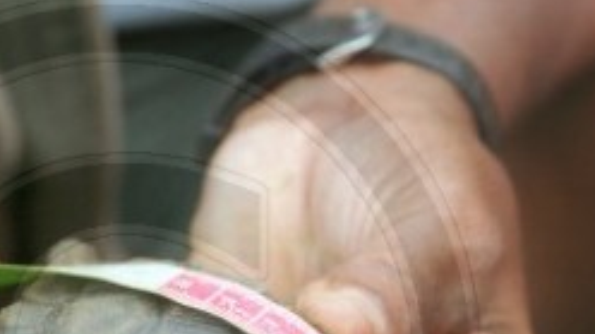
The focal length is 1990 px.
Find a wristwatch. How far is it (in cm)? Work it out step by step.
Pixel: (344, 49)
Edges: (236, 70), (469, 63)
Size in pixels = √((469 - 236)² + (70 - 63)²) = 233 px
Real size ≈ 6.1 cm
Distance = focal length · real size / size in pixels = 1990 · 6.1 / 233 = 52.1 cm
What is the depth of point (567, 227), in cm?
54.1
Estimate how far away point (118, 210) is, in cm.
51.1
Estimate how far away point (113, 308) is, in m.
0.439
